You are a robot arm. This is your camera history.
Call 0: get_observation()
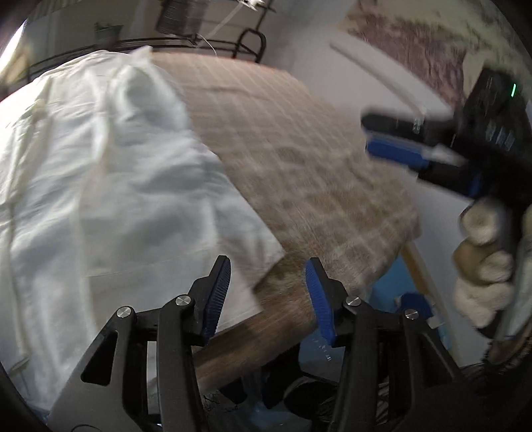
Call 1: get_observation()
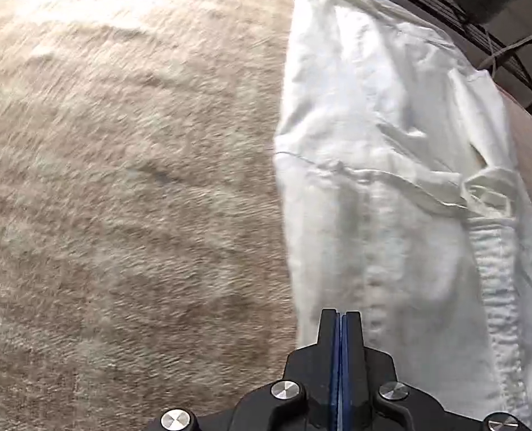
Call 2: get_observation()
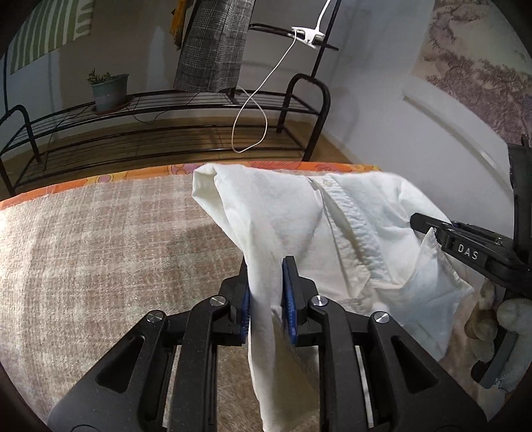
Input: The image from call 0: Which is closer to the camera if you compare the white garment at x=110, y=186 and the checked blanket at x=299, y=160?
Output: white garment
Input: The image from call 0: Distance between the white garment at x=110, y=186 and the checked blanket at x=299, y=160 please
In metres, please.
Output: 0.236
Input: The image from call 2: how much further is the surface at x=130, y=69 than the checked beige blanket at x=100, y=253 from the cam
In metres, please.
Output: 0.546
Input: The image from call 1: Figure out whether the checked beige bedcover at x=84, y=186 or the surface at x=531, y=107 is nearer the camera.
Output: checked beige bedcover at x=84, y=186
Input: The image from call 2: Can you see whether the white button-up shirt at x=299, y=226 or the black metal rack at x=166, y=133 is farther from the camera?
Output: black metal rack
